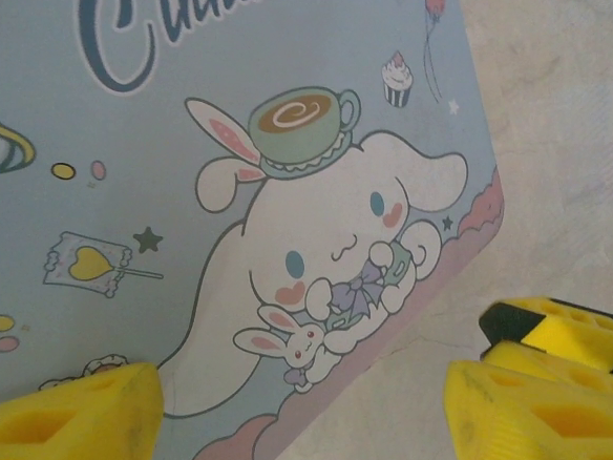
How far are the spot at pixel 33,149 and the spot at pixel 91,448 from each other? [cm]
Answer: 5.4
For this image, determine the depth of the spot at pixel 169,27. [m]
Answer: 0.086
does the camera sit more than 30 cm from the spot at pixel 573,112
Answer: yes
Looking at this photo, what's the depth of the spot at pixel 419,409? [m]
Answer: 0.272
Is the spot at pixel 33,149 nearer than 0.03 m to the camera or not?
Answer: no
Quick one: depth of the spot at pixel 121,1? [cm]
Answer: 8.0
